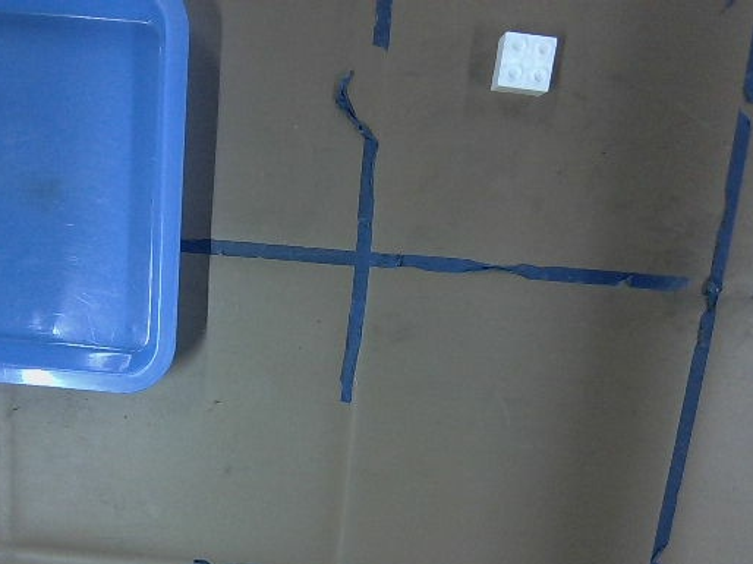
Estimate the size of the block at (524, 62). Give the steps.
True span ≈ 3.4 cm
Opposite edges: (519, 92), (529, 34)
Span in the image = √((529 − 519)² + (92 − 34)²) = 59 px
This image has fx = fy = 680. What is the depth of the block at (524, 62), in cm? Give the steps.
Distance from the camera = focal length × true span ÷ span in the image = 680 × 3.4 ÷ 59 = 39.2 cm
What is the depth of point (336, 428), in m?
0.487
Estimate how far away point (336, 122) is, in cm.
44.3
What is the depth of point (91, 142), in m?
0.452
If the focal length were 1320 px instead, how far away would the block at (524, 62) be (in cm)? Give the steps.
Distance from the camera = focal length × true span ÷ span in the image = 1320 × 3.4 ÷ 59 = 76.1 cm
